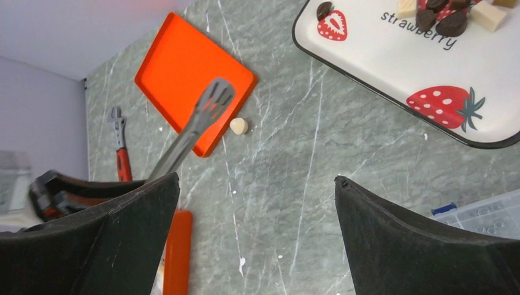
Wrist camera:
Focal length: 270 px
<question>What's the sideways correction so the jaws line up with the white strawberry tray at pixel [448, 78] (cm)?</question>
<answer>24.8 centimetres right</answer>
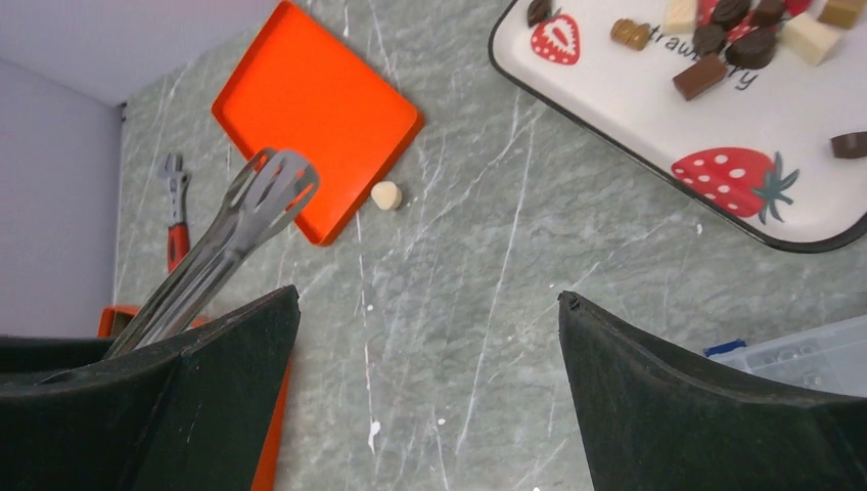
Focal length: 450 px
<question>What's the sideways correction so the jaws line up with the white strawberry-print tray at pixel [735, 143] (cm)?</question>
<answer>24.2 centimetres right</answer>
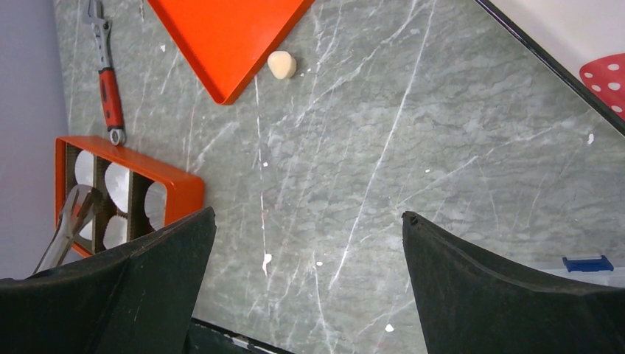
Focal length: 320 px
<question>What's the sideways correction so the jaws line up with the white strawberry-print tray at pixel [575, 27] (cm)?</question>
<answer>20.7 centimetres right</answer>
